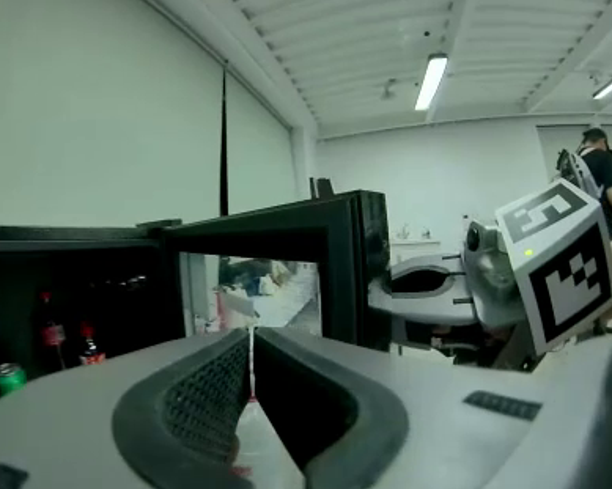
What distance is the surface at (148, 47) from the camera at?
Approx. 3.1 ft
Find which of the surface at (255, 159) and the surface at (118, 156) lies farther from the camera.
The surface at (255, 159)
depth of the surface at (428, 32)
Approx. 6.4 ft
Camera distance of the surface at (228, 47)?
Approx. 5.2 ft
Estimate the camera's range to the surface at (136, 165).
Approx. 3.3 ft
Roughly how far is the surface at (118, 156) from the surface at (255, 159) in the actual scene?
Approx. 5.2 ft
Please determine how far apart the surface at (367, 54) and the surface at (228, 47) are.
Approx. 5.5 ft
Let me know the depth of the surface at (367, 54).
Approx. 7.6 ft
